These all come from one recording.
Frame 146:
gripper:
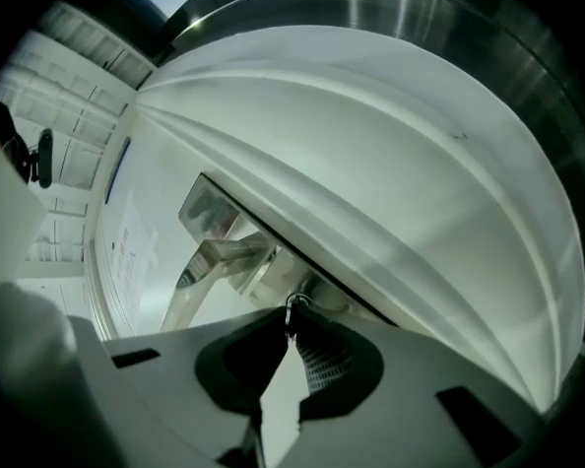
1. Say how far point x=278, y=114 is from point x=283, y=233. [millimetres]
94 mm
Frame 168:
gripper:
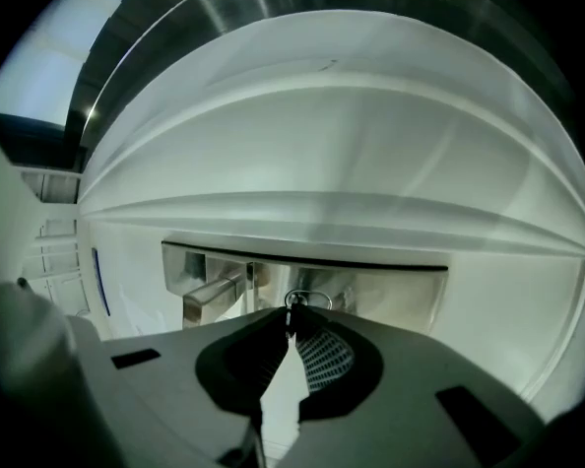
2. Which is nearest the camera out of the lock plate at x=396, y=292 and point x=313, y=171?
point x=313, y=171
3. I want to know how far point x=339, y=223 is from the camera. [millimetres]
85 mm
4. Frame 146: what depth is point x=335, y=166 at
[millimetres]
84 mm
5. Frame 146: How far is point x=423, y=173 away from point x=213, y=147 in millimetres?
175 mm
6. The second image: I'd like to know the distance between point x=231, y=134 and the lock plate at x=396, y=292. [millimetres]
166 mm
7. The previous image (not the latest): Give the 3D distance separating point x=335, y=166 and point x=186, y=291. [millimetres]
126 mm
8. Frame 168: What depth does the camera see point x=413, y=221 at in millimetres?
73 mm
